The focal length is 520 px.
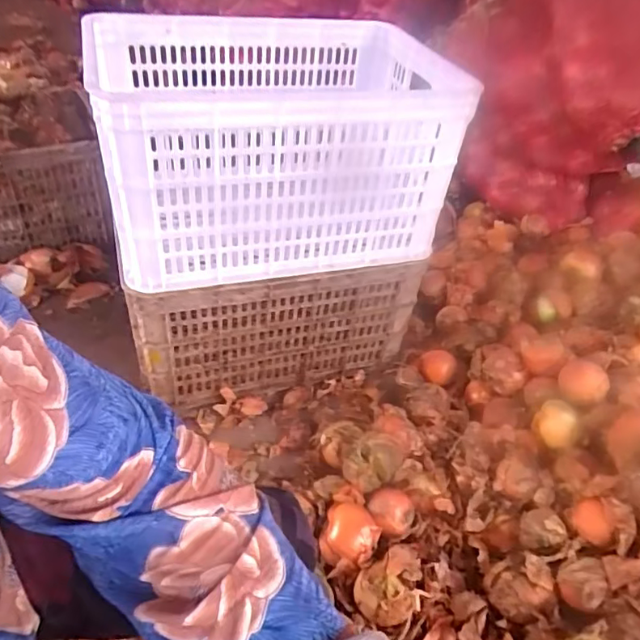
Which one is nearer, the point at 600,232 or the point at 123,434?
the point at 123,434

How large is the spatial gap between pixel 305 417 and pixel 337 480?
17.0 cm

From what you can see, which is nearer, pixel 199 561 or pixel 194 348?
pixel 199 561

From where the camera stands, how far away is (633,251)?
1.30m

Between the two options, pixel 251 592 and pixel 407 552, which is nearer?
pixel 251 592

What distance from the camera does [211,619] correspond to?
29.9 centimetres

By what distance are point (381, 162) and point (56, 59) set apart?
1.48 meters

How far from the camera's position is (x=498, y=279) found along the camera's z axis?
3.836 feet

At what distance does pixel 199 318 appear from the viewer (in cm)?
80.8

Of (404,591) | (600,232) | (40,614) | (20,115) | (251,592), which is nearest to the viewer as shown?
(251,592)

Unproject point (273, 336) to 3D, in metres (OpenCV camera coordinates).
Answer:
(-0.079, 0.028, 0.898)

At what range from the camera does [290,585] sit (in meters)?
0.30

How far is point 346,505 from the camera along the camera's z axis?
781mm

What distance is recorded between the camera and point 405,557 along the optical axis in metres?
0.71

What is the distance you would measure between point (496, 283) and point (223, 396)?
2.124 ft

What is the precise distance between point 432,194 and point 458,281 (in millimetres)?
406

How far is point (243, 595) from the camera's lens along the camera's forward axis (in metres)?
0.30

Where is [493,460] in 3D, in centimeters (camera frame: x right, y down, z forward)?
(27.7, 22.5, 83.7)

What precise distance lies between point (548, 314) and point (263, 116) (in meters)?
0.76

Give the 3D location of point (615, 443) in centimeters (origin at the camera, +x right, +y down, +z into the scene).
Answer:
(44.5, 18.6, 79.1)

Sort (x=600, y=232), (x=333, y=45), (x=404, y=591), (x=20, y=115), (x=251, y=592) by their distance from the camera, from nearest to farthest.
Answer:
(x=251, y=592) < (x=404, y=591) < (x=333, y=45) < (x=20, y=115) < (x=600, y=232)

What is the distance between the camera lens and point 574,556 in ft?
2.30

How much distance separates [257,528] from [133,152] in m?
0.45
